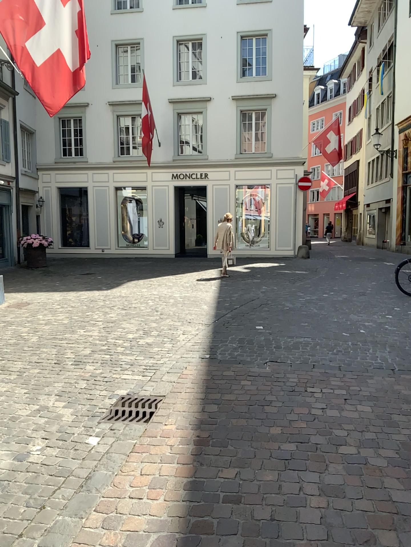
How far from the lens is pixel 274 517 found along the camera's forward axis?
220cm

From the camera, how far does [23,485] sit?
2531mm

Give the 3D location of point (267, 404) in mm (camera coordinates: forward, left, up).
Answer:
(3559, -476, -1027)

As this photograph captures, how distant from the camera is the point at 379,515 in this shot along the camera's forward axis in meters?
2.21

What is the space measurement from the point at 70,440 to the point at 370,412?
213cm

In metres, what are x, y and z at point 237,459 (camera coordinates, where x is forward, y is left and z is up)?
(2.74, -0.19, -1.12)

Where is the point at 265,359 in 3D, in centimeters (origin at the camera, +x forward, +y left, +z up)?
(475, -61, -91)

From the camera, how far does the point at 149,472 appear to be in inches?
104

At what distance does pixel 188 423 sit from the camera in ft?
10.7

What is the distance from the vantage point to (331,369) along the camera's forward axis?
4391 mm

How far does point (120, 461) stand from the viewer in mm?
2789

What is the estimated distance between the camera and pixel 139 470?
267 centimetres

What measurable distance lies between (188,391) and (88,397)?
0.84 metres

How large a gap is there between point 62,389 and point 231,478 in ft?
6.57

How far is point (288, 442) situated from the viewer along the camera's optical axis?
115 inches
